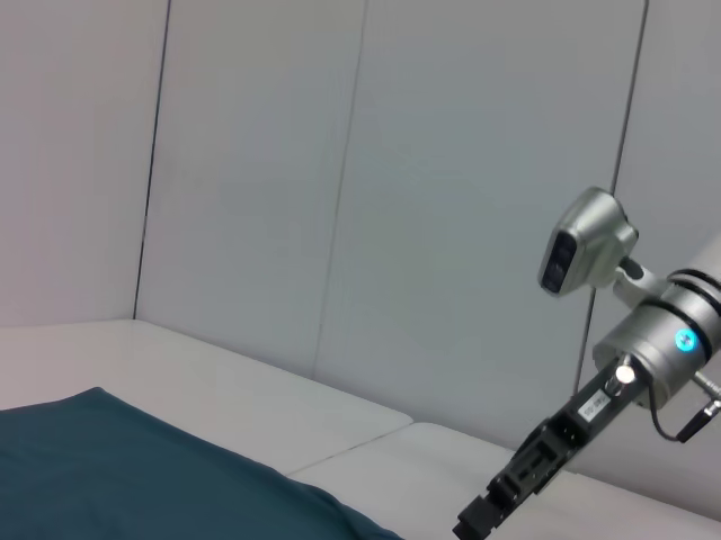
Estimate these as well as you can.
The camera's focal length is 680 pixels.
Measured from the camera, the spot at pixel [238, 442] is 72.4 cm away.
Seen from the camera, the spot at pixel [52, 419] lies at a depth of 69.5 cm.
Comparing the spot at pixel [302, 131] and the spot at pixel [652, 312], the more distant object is the spot at pixel [302, 131].
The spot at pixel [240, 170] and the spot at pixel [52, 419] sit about 49.8 cm from each other.
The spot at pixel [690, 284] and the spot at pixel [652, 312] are 3.4 cm apart.
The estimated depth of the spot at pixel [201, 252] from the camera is 110.5 cm.
